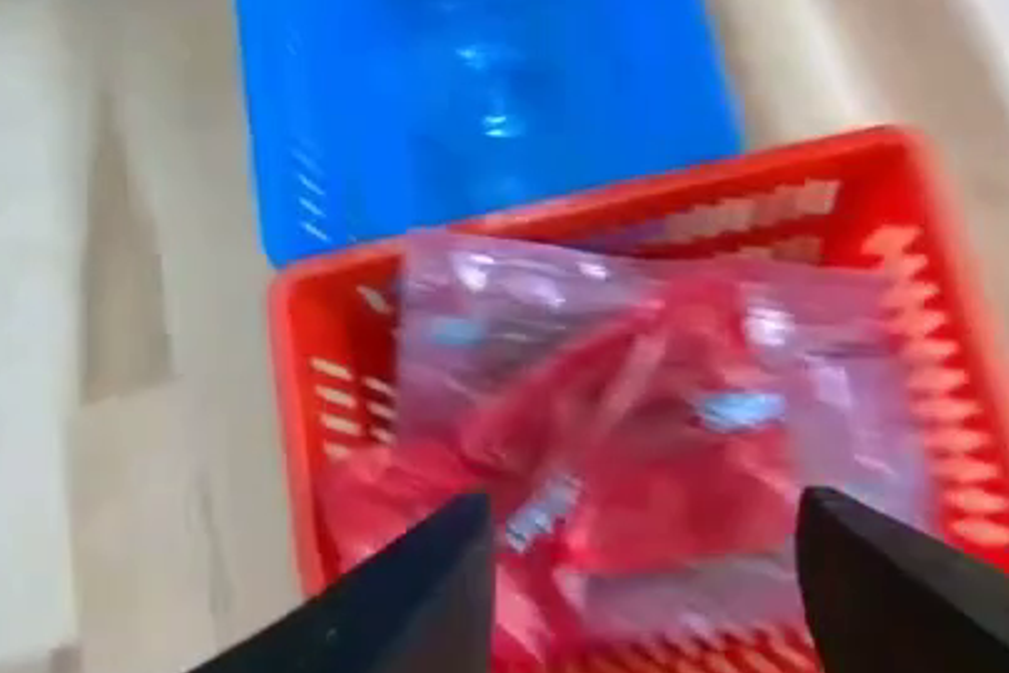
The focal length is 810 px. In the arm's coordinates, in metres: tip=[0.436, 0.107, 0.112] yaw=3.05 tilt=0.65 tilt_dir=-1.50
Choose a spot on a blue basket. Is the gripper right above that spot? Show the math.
Blue basket: pixel (484, 76)
Spot straight below the gripper: (670, 561)
Error right in the image: about -0.056 m
Error up in the image: about 0.158 m
Image right, in the arm's axes = (cos(yaw), sin(yaw)) = (cos(3.05), sin(3.05)) = (-0.996, 0.091)
Image up, in the arm's axes = (-sin(yaw), cos(yaw)) = (-0.091, -0.996)
Move = error right * image right + error up * image up = -0.056 * (-0.996, 0.091) + 0.158 * (-0.091, -0.996) = (0.041, -0.162) m
Goal = tip + move = (0.436, 0.107) + (0.041, -0.162) = (0.477, -0.055) m
Distance to move = sqrt(0.041^2 + (-0.162)^2) = 0.167 m
Lined up (within 0.02 m)? 0.167 >= 0.02, so no
